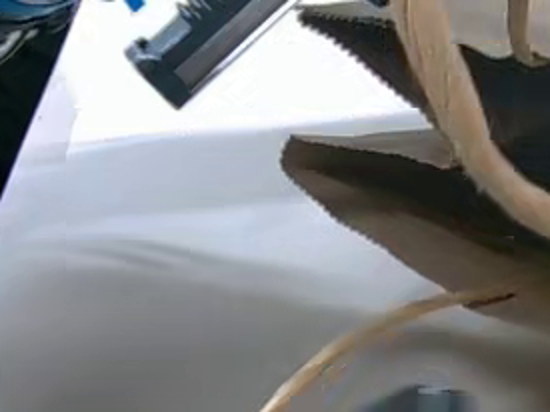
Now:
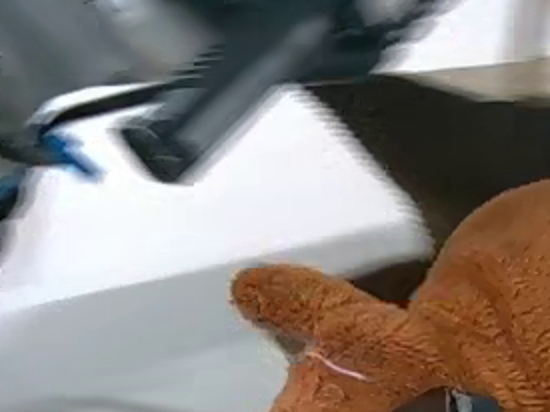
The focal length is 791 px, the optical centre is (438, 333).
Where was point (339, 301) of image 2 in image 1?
moved
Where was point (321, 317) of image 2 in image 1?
moved
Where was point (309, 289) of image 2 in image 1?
moved
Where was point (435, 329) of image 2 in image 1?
moved
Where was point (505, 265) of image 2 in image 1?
moved
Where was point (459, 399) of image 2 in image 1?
on the gripper
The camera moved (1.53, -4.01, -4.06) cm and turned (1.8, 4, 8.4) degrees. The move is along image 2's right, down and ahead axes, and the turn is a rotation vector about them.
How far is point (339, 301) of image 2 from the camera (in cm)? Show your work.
Same point in image 1: it moved, so can't triangulate
Depth ≈ 10.7 cm
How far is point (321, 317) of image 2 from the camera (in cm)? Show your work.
Same point in image 1: it moved, so can't triangulate
Depth ≈ 10.5 cm
